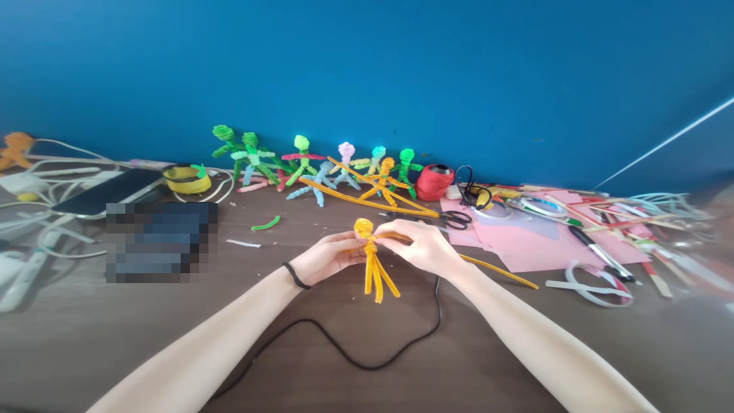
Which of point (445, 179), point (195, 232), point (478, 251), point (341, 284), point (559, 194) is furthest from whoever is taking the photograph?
point (559, 194)

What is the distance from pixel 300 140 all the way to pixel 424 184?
268 mm

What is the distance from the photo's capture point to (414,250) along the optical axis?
250 mm

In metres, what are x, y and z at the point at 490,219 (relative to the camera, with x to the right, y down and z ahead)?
(0.257, 0.037, 0.432)

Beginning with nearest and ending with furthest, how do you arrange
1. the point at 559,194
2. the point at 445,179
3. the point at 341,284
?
the point at 341,284
the point at 445,179
the point at 559,194

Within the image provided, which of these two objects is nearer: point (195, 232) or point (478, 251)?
point (195, 232)

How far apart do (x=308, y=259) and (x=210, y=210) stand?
0.223 metres

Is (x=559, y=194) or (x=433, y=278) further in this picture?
(x=559, y=194)

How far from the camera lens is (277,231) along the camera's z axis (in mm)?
354

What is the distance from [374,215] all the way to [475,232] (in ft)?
0.650

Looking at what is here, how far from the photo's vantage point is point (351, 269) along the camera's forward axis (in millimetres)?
310

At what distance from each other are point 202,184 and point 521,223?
24.84 inches

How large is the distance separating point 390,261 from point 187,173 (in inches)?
16.88

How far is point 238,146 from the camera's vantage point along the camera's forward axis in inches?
15.71

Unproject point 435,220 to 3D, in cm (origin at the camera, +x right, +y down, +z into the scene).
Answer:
(13.3, 3.7, 40.8)

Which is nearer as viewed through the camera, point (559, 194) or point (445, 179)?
point (445, 179)

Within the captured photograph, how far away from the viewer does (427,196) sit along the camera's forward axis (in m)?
0.452

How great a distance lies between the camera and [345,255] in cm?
30.0

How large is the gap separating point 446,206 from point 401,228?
0.249m

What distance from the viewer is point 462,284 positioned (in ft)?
0.799

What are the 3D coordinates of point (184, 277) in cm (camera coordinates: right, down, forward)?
(-26.8, 14.0, 31.4)

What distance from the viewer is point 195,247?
32.9 cm

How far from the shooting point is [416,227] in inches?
9.69
